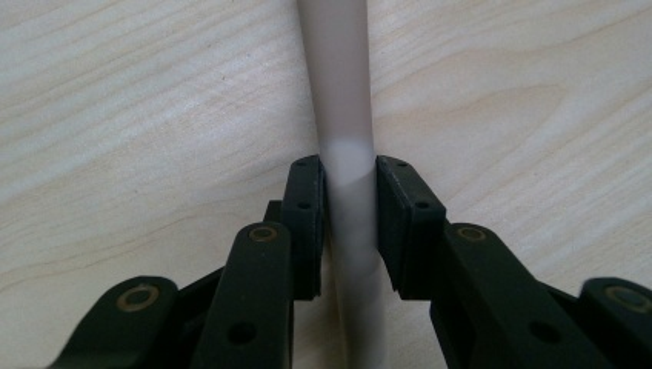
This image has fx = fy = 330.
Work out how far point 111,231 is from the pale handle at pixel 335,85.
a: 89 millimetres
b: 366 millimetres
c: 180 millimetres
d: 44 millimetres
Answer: a
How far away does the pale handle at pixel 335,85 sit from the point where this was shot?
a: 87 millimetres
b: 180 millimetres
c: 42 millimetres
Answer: a
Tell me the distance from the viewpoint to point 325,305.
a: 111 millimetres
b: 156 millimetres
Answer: a
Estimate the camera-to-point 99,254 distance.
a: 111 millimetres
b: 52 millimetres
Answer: a
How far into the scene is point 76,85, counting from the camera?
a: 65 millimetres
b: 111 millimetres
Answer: b
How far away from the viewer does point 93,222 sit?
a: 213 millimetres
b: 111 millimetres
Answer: b
